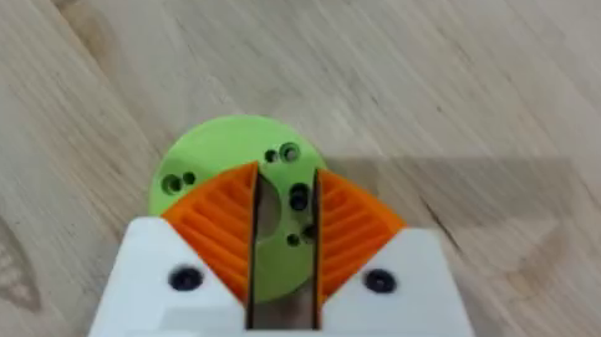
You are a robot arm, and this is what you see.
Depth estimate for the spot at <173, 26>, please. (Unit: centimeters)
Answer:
about 23.8 centimeters
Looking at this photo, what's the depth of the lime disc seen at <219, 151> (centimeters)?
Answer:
about 21.2 centimeters
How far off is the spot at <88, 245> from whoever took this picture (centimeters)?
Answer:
about 23.0 centimeters
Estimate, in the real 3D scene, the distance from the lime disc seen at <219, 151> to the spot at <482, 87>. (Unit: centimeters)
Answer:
about 13.5 centimeters
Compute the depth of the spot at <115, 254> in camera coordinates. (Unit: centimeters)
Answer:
about 22.9 centimeters
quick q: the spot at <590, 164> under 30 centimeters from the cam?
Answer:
yes
